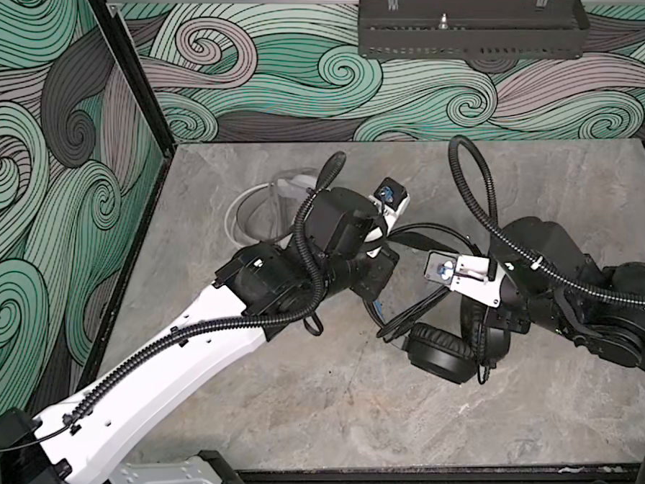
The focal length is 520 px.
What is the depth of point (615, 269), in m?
0.501
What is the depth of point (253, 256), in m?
0.508
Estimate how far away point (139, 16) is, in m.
1.036
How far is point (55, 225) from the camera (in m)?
0.879
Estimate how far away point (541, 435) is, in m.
0.826
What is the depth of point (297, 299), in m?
0.494
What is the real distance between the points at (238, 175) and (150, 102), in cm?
25.1
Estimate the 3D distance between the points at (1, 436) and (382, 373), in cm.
58.1
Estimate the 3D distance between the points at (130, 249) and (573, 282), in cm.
96.3
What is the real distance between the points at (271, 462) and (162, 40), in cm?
82.7
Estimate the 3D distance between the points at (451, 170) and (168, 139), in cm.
95.3
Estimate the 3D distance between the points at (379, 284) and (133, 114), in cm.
78.9
